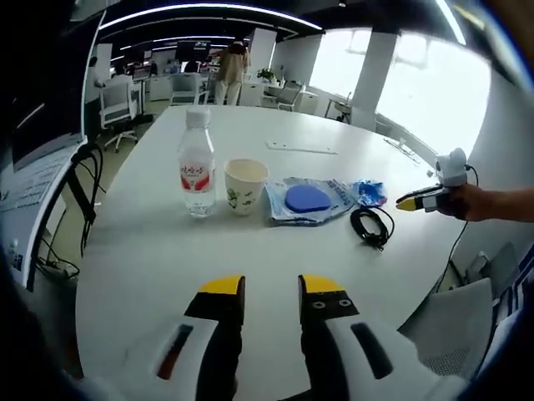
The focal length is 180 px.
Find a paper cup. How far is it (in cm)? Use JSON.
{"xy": [245, 185], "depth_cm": 26.1}
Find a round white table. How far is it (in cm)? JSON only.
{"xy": [142, 259], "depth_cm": 19.8}
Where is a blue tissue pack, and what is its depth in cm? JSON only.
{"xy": [367, 192], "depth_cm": 44.1}
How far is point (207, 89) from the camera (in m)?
2.283
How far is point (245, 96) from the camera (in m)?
2.767
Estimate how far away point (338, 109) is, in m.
2.823
